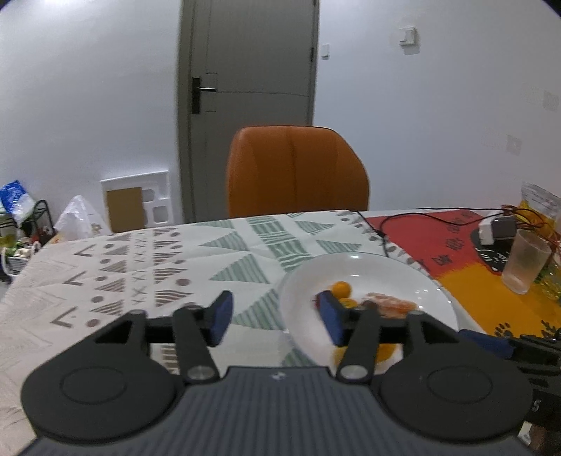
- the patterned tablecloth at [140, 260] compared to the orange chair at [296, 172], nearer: the patterned tablecloth
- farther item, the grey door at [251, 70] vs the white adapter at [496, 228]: the grey door
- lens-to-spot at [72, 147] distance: 118 centimetres
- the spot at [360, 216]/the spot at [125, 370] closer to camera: the spot at [125, 370]
